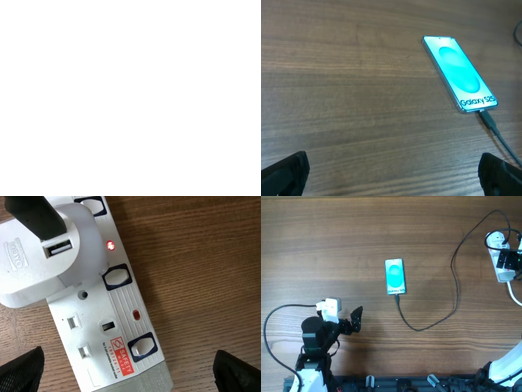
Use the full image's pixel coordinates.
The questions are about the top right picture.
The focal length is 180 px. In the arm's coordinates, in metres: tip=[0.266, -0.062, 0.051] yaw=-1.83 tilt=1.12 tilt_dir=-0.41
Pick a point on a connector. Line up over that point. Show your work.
Connector: pixel (485, 115)
Spot straight below the gripper: (370, 184)
Error right in the image ≈ 0.145 m
Error up in the image ≈ 0.092 m
Image right, in the arm's axes = (cos(yaw), sin(yaw)) = (cos(-1.83), sin(-1.83)) = (-0.256, -0.967)
Image up, in the arm's axes = (-sin(yaw), cos(yaw)) = (0.967, -0.256)
Move = error right × image right + error up × image up = 0.145 × (-0.256, -0.967) + 0.092 × (0.967, -0.256) = (0.052, -0.164) m
Target = tip + move = (0.266, -0.062) + (0.052, -0.164) = (0.318, -0.226) m
Length of the move = √(0.052² + (-0.164)²) = 0.172 m
Lined up already (within 0.02 m)? 0.172 ≥ 0.02, so no
